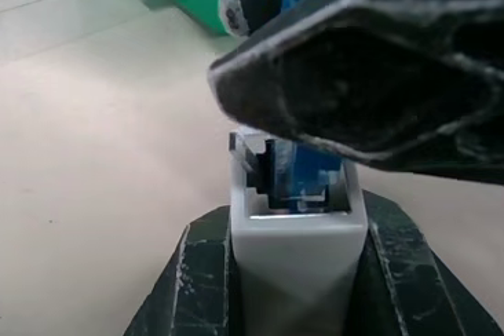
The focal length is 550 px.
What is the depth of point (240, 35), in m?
0.07
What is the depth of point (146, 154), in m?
0.14
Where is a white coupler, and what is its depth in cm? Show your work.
Pixel: (295, 237)
Edge pixels: (232, 237), (367, 235)
Span in the image = sqrt((367 - 232)^2 + (237 - 235)^2) = 135 px
True span ≈ 1.7 cm
Depth = focal length * true span / span in the image = 550 * 1.7 / 135 = 6.9 cm
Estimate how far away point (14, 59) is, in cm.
18.5
